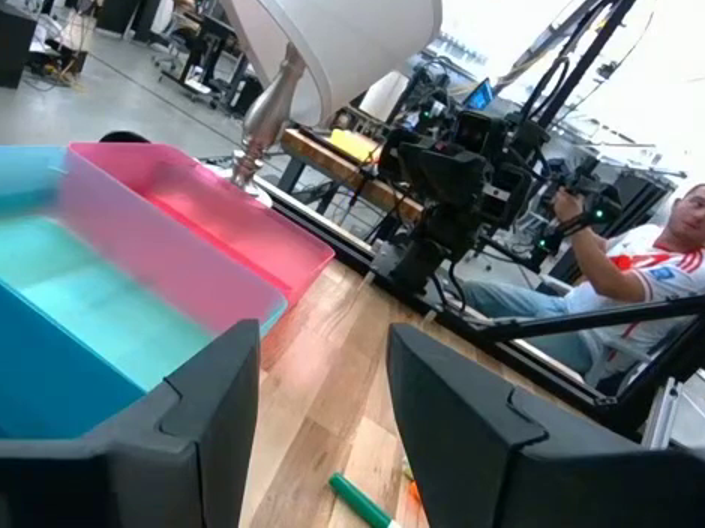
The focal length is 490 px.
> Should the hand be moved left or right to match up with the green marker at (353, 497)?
That's right.
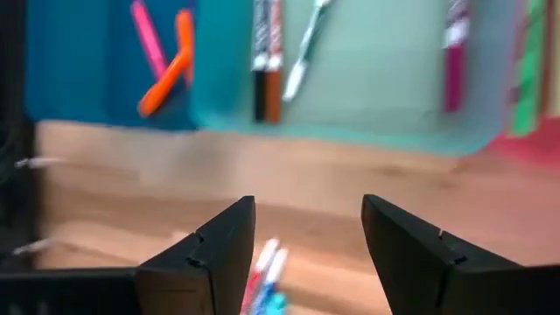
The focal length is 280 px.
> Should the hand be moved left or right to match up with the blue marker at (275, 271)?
That's left.
